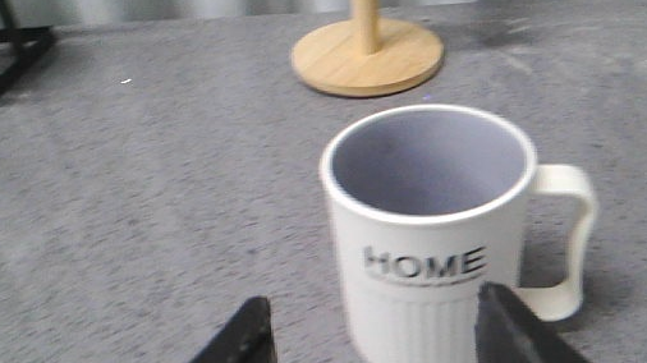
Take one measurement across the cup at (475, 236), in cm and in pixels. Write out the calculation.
True span ≈ 10.1 cm
Opposite edges: (338, 262), (595, 215)
Span in pixels = √((595 - 338)² + (262 - 215)²) = 261 px
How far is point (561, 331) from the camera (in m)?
0.28
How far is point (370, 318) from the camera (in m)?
0.25
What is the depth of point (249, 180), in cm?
40.1
